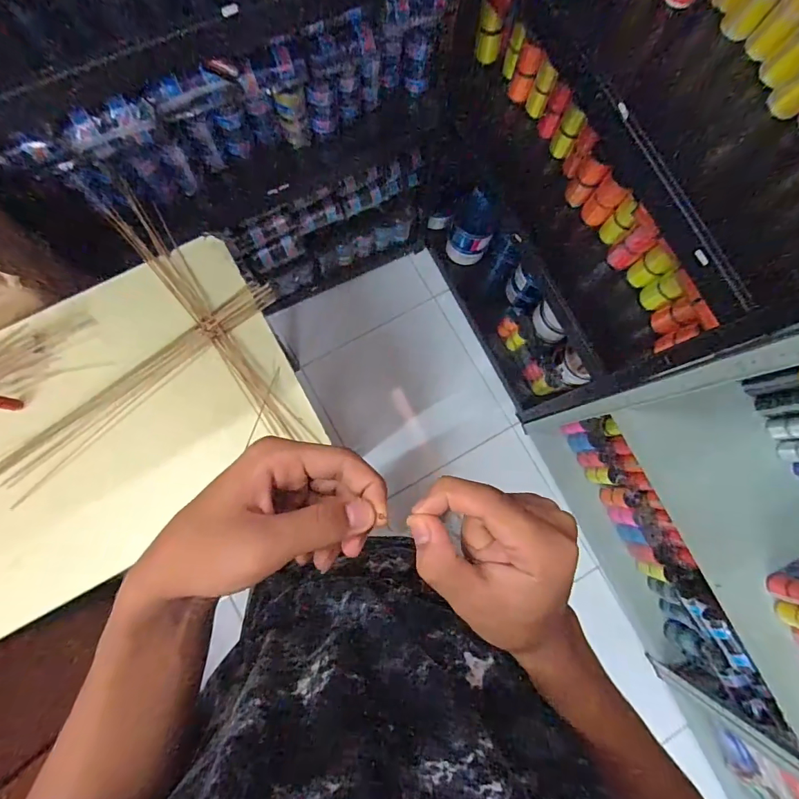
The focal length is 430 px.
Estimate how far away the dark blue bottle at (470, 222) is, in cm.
129.8
